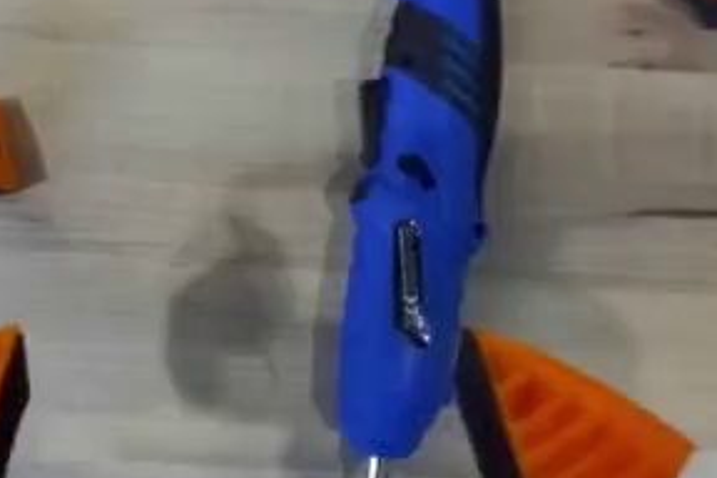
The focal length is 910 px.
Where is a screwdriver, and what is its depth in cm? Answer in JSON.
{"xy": [431, 95], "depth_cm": 34.6}
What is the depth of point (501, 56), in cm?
35.6
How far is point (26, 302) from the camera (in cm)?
40.0
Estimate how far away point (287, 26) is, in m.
0.38
